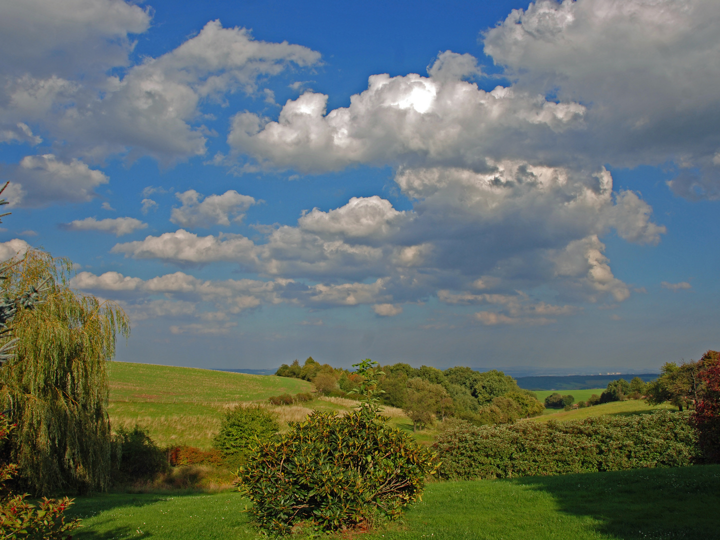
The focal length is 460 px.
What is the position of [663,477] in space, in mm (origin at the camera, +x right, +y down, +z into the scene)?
(8812, 6015, 13017)

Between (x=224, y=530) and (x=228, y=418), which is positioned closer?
(x=224, y=530)

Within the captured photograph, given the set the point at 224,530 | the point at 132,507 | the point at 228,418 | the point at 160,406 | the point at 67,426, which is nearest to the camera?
the point at 224,530

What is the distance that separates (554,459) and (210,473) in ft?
76.6

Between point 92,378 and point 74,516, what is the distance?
7580 millimetres

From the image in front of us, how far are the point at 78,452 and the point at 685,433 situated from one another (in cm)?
2512

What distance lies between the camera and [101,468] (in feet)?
64.4

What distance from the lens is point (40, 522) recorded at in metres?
5.24

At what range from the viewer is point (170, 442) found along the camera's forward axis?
39.1 meters

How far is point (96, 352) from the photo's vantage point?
66.0 ft

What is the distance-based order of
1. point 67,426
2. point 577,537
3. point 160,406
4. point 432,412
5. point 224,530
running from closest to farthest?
1. point 577,537
2. point 224,530
3. point 67,426
4. point 160,406
5. point 432,412

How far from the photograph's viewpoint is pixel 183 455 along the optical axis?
34526 millimetres

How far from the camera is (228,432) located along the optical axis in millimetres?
31036

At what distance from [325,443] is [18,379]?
616 inches

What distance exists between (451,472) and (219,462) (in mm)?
19178

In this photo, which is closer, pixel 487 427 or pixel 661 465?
pixel 661 465

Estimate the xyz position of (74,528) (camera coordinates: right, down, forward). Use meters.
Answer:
(-3.39, 3.08, 5.50)

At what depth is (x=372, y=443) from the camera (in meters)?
9.37

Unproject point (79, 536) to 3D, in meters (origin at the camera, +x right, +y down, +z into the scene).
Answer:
(-6.61, 6.28, 10.89)

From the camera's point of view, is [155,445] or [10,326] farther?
[155,445]

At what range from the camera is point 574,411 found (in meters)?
77.7

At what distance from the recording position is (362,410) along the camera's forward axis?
32.0 ft

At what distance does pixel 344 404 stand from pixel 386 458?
2522 inches
